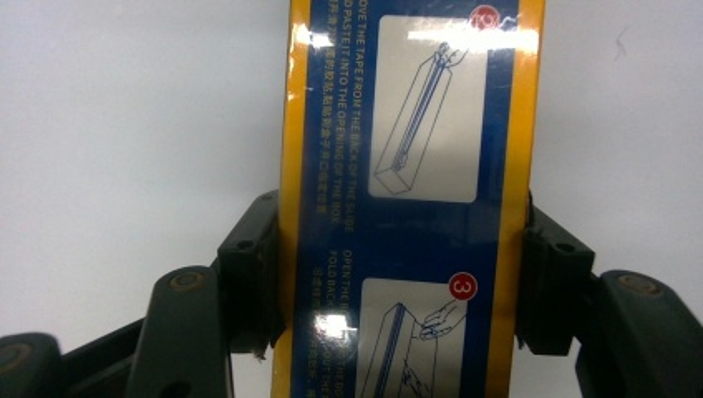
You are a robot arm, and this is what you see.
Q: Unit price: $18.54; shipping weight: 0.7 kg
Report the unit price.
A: $18.54
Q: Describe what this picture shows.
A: A black two-fingered gripper holds a blue box with yellow-orange edges, printed instructions and line drawings, against a pale background.
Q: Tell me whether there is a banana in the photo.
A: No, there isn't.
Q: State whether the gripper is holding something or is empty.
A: Holding something
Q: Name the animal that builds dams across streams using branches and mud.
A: The beaver builds dams from branches and mud.
Q: distance from camera to the box at x=407, y=125? Answer in a sentence.
A: In camera coordinates, the box at x=407, y=125 has a depth of 0.078 metres.
